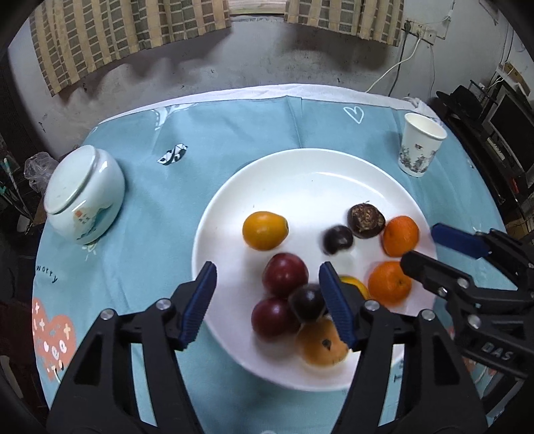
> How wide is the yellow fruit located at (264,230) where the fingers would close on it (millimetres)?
Approximately 42 mm.
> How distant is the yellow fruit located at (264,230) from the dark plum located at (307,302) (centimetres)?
7.3 cm
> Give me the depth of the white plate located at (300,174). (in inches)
I'd say 9.3 in.
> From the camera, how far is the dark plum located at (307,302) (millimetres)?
Around 129 mm.
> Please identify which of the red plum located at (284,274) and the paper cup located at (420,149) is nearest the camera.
It's the red plum.
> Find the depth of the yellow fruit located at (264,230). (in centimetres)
Depth: 17.8 cm.
